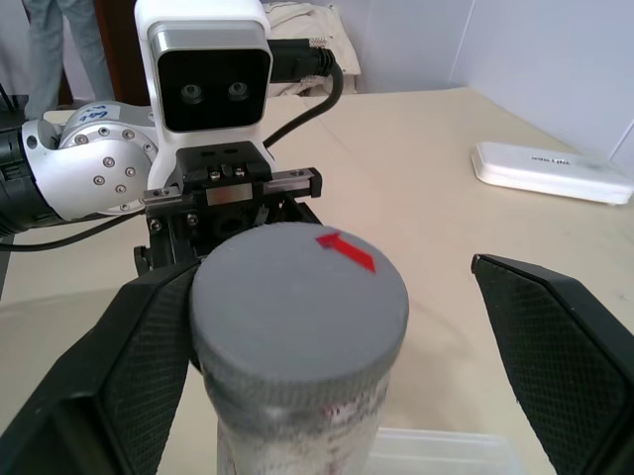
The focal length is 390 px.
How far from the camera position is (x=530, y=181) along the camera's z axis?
1.778 feet

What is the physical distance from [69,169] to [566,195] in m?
0.597

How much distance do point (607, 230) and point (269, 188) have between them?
50.9 centimetres

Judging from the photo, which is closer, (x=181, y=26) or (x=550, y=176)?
(x=181, y=26)

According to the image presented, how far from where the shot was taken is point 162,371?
0.071m

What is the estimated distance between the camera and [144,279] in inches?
2.98

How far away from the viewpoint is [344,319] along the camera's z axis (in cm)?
8.2

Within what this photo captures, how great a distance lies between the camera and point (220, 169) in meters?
0.166

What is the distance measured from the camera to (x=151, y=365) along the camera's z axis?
67 millimetres

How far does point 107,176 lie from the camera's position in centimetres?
22.3

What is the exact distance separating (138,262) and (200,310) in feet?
0.382

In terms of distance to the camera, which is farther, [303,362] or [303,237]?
[303,237]

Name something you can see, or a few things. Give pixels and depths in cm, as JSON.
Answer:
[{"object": "grey lid", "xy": [297, 298], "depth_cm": 8.5}]

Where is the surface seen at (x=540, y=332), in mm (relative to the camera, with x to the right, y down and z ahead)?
(44, 19, 75)

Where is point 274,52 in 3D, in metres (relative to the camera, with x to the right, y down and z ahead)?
(-0.016, -0.076, 0.162)

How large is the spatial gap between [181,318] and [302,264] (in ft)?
0.097

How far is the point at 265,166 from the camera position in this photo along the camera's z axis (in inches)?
6.75

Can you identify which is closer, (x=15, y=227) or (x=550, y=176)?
(x=15, y=227)
